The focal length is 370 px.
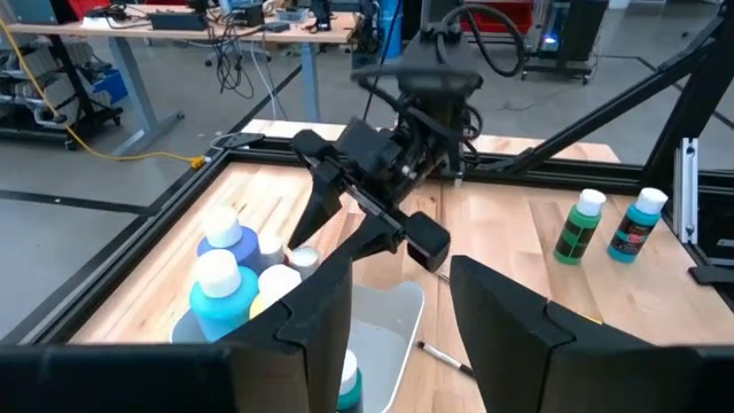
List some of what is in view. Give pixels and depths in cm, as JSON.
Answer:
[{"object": "bin", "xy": [379, 333], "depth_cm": 39.4}]

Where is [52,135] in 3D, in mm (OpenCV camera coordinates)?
(-2059, -479, 2379)

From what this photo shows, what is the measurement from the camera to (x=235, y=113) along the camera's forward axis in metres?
2.936

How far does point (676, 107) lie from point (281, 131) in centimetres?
67.1

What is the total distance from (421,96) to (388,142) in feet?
0.161

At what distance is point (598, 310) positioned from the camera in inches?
16.54

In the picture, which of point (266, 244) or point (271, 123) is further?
point (271, 123)

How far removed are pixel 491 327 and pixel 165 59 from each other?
4912 millimetres

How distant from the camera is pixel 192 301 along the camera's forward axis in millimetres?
259

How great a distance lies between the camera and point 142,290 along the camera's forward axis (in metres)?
0.443

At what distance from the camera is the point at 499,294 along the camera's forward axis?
0.077 metres

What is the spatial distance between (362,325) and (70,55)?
2960 mm

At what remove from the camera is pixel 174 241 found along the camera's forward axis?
20.20 inches

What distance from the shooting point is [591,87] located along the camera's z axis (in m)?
3.371

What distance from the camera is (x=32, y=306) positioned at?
4.786ft

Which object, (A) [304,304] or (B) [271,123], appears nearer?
(A) [304,304]

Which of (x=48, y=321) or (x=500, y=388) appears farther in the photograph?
(x=48, y=321)

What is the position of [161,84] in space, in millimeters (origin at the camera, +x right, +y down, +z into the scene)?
(-1944, -1168, 3428)
